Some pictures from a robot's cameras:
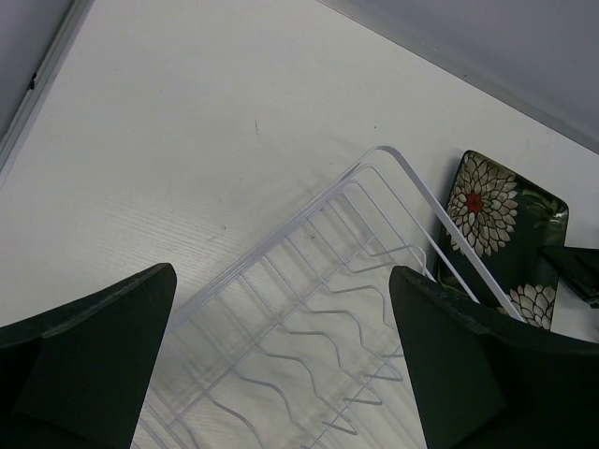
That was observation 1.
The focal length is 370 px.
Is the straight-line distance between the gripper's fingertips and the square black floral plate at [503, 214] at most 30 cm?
no
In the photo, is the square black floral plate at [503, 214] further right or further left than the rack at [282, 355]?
right
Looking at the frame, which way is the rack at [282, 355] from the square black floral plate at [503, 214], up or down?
down
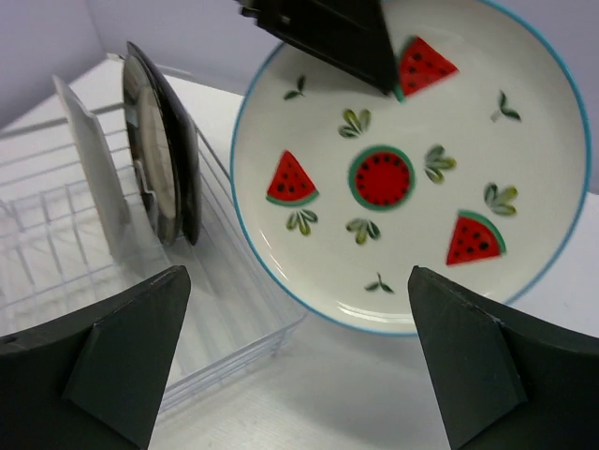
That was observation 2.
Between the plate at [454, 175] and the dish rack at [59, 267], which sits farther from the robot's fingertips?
dish rack
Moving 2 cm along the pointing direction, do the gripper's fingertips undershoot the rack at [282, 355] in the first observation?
yes
